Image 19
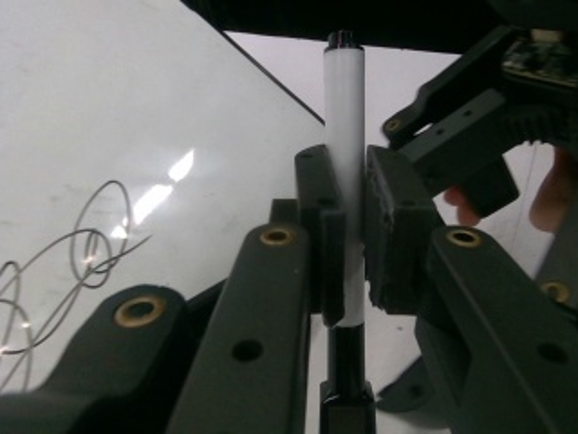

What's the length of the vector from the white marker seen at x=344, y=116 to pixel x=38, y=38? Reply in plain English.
The distance is about 176 millimetres.
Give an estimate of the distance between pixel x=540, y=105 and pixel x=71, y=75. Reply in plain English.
Looks like 207 millimetres.
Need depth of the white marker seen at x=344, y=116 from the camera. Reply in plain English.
Looks like 107 millimetres.
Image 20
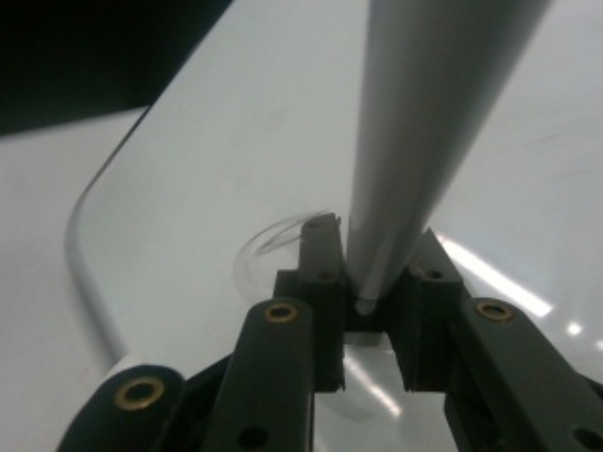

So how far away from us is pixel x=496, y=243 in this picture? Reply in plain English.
106 millimetres, roughly.
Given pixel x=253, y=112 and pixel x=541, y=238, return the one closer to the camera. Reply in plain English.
Pixel x=541, y=238, by the look of it.
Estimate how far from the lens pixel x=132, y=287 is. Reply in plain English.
Estimated at 180 millimetres.
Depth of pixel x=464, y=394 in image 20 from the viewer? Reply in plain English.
Estimated at 69 millimetres.
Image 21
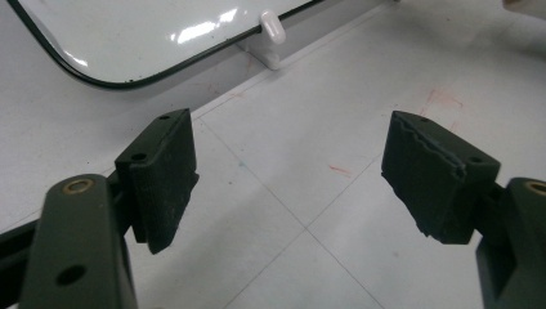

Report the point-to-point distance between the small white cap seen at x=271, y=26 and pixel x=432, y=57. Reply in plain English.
Best guess: 149 millimetres.
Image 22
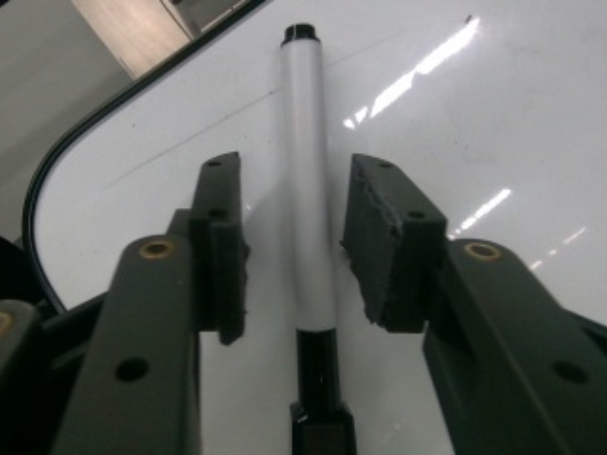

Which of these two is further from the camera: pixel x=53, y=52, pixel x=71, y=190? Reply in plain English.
Pixel x=53, y=52, it's more distant.
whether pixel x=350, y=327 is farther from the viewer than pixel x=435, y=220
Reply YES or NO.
YES
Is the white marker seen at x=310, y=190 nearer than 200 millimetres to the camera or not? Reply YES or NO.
YES
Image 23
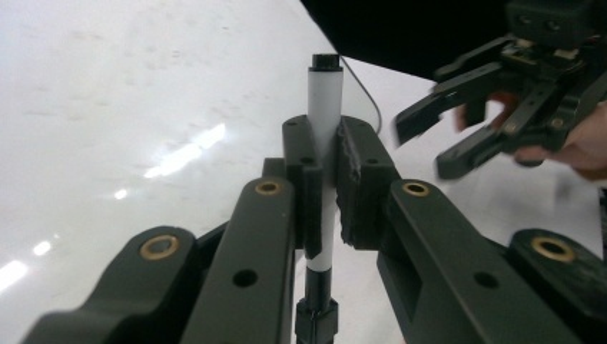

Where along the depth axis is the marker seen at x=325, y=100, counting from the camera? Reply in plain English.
Estimated at 103 millimetres.
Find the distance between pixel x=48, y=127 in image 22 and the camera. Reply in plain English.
1170 millimetres from the camera.
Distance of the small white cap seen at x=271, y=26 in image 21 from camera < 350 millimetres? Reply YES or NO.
YES
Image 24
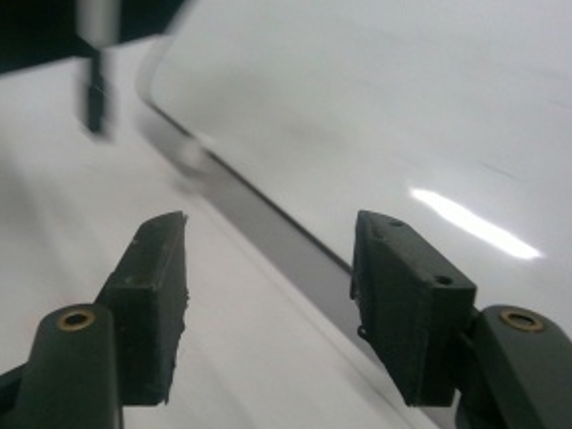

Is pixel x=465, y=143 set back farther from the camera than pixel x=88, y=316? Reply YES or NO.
YES
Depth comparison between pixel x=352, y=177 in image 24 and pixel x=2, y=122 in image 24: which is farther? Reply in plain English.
The more distant is pixel x=2, y=122 in image 24.
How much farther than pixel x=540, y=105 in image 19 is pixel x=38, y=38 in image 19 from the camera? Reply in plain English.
84 millimetres.
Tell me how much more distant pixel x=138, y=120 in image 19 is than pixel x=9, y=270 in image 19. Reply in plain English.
Approximately 43 millimetres.
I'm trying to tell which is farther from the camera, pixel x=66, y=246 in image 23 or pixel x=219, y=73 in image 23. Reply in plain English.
Pixel x=219, y=73 in image 23, I'd say.
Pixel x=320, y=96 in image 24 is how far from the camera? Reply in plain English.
Pixel x=320, y=96 in image 24 sits about 229 millimetres away.
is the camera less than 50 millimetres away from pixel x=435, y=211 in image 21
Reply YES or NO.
NO
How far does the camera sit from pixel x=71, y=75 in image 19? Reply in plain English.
About 201 millimetres from the camera.
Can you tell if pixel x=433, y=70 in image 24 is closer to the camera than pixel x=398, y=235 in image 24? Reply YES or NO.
NO
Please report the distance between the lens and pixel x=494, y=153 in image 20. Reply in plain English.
Approximately 115 millimetres.
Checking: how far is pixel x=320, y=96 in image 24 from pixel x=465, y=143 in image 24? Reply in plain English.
Estimated: 79 millimetres.
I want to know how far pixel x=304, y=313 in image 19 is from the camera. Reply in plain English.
Looks like 62 millimetres.
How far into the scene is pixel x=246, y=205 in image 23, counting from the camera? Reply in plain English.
Somewhere near 72 millimetres.
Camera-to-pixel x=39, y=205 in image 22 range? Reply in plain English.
The depth is 100 millimetres.
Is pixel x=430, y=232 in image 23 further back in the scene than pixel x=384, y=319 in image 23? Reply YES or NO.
NO
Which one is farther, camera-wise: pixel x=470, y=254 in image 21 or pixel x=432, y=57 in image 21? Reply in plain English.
Pixel x=432, y=57 in image 21, it's more distant.
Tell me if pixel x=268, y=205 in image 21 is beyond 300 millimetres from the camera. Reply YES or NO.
NO
